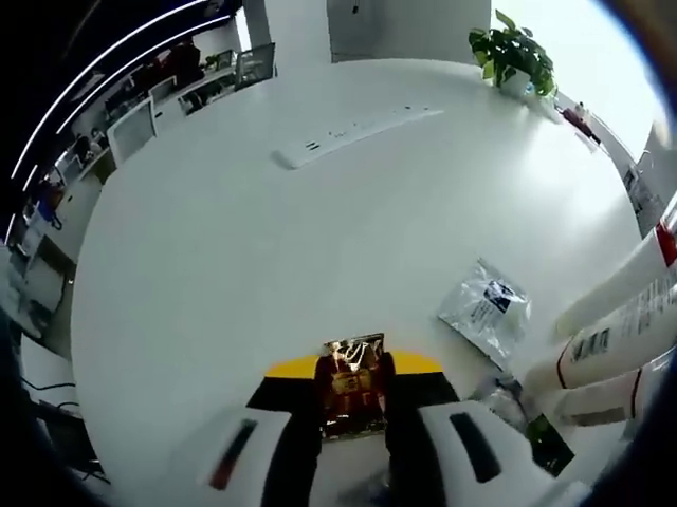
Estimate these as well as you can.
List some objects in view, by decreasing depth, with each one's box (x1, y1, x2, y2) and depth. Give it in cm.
1. white power strip: [274, 106, 443, 169]; 23.7 cm
2. clear plastic packet: [438, 259, 531, 371]; 12.5 cm

